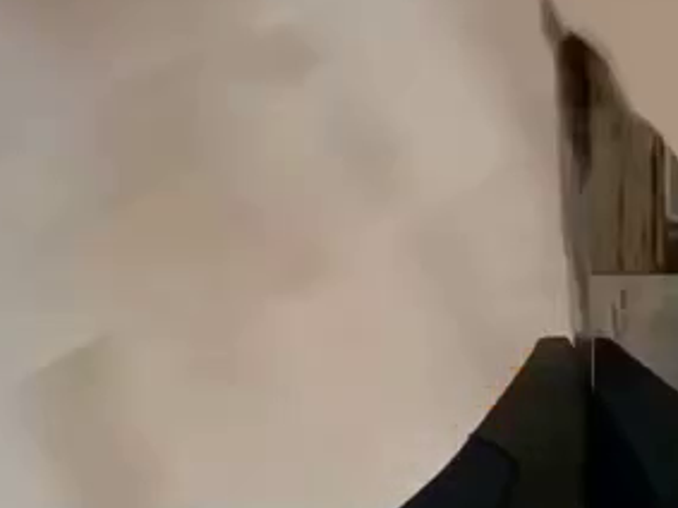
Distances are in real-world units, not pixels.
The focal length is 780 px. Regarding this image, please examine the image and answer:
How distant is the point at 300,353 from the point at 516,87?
0.443 ft

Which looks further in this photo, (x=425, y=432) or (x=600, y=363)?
(x=425, y=432)

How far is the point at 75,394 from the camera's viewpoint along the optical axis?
0.338 meters

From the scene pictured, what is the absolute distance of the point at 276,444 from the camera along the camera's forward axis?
31.4 centimetres

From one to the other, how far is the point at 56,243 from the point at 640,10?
0.255 m

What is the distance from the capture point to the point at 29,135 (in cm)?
35.5

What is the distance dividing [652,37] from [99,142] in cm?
23.0

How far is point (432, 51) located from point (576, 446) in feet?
0.857

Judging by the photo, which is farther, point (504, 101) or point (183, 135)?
point (183, 135)

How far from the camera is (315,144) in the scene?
321mm

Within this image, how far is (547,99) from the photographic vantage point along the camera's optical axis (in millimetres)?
297

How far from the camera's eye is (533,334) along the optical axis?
0.290m

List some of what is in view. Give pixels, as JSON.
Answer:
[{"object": "spice packet", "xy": [621, 204]}]

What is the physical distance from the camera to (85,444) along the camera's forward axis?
33.5 cm

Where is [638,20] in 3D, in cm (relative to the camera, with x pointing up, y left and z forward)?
(9.3, -11.8, 29.0)

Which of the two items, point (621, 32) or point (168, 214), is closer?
point (621, 32)

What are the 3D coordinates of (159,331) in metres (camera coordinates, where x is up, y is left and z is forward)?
(-0.031, 0.069, 0.331)

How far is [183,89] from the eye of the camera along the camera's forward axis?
0.339m
